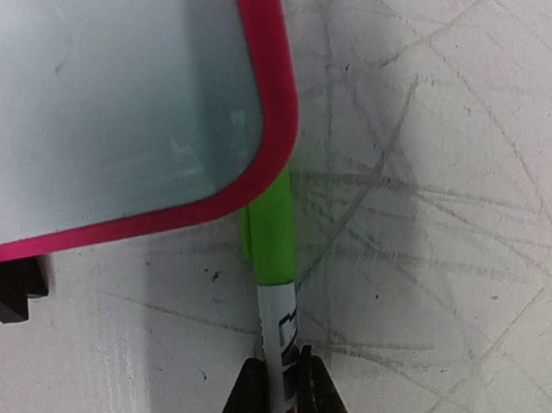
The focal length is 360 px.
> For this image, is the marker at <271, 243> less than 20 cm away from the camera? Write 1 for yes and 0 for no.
1
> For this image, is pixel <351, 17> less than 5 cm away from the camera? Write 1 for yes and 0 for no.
0
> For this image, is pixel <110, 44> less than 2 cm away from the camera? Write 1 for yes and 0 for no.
0
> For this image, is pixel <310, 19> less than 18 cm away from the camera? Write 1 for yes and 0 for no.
1
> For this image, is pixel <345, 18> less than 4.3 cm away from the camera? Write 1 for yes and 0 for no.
0
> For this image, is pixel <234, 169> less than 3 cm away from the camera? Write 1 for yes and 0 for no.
0
